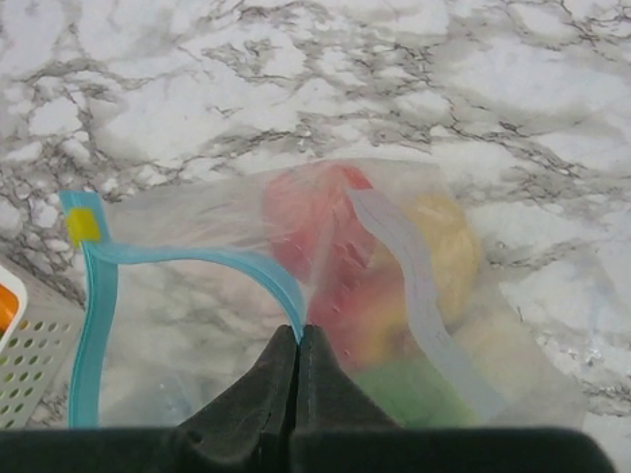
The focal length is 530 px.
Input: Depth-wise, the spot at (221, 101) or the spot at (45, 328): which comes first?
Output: The spot at (45, 328)
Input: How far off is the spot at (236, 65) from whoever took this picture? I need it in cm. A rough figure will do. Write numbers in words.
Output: Forty-eight centimetres
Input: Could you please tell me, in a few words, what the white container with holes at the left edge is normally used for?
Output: Holding or draining items
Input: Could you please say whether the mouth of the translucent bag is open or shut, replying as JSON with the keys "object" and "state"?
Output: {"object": "translucent bag", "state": "open"}
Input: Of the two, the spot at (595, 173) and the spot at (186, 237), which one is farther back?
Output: The spot at (186, 237)
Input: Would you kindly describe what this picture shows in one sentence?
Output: A dark gripper is over a translucent plastic bag with a blue zip strip, holding red, yellow and green items on a marble-patterned surface, with part of a white perforated basket at the left.
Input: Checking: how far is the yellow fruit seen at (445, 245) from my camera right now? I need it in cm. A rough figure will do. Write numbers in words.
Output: Forty centimetres
